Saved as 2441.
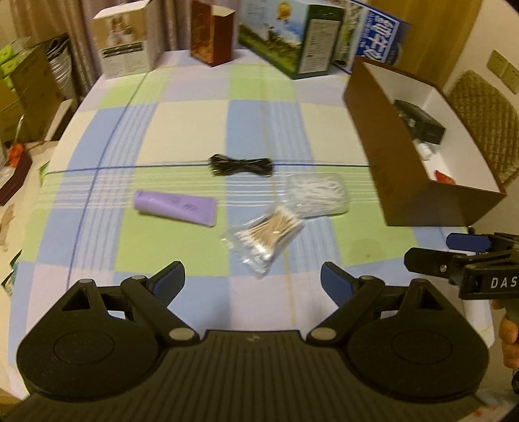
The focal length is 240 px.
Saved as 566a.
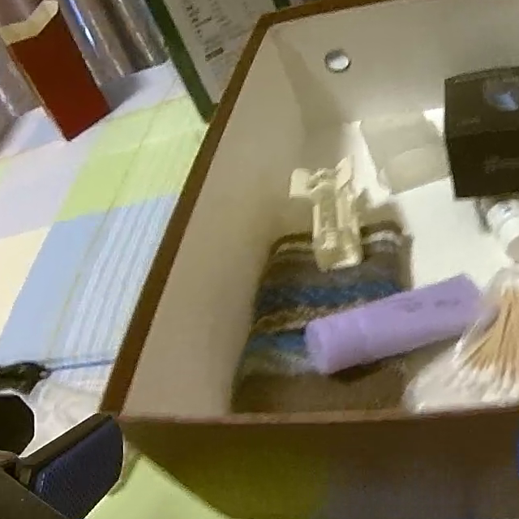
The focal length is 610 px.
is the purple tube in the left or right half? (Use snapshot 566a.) Right
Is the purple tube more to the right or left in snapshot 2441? Left
